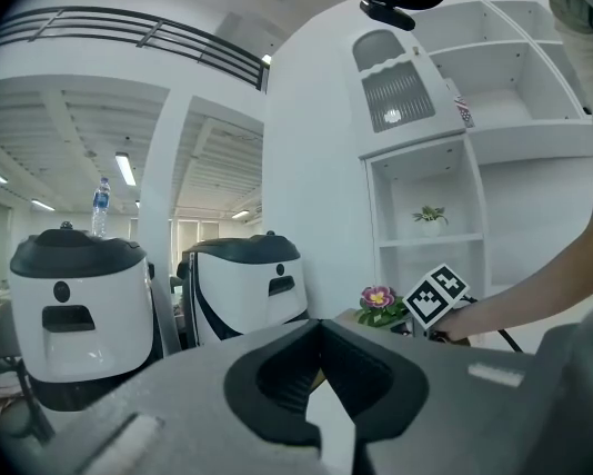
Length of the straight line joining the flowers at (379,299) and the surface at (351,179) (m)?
Around 0.713 metres
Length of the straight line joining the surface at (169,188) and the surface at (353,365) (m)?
Around 1.453 metres
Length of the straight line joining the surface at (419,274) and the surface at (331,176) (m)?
Around 0.713 metres
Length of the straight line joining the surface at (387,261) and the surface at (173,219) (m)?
Around 5.907 metres
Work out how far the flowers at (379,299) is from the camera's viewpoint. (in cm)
Around 32.0 centimetres
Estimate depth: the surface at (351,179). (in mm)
Around 856 millimetres
